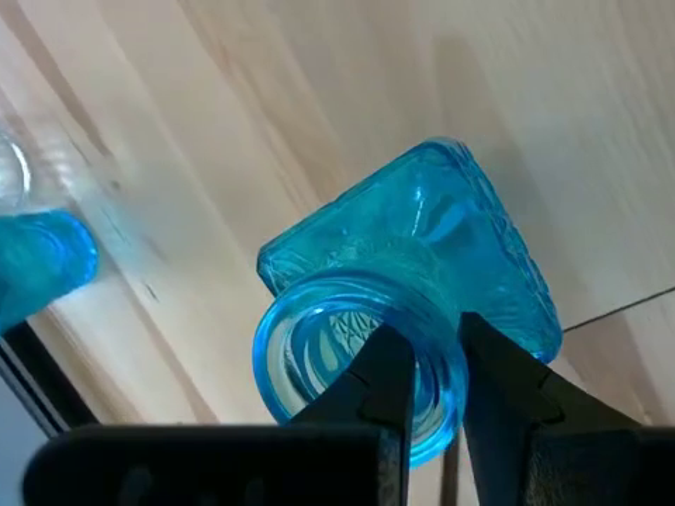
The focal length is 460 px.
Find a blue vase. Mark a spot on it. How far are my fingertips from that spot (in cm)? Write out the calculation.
Where the fingertips would meet: at (440, 336), depth: about 11.0 cm
Blue vase: at (21, 259), depth: about 25.4 cm
Ahead = object depth - fingertip depth = 25.4 - 11.0 = 14.4 cm
Right of the fingertips: about -22.3 cm
Down from the fingertips: about -1.8 cm
Straight-line distance = sqrt(ahead^2 + right^2 + down^2) = sqrt(14.4^2 + (-22.3)^2 + (-1.8)^2) = 26.6 cm
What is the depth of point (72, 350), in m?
0.332
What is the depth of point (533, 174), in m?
0.203
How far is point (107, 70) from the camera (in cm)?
26.8
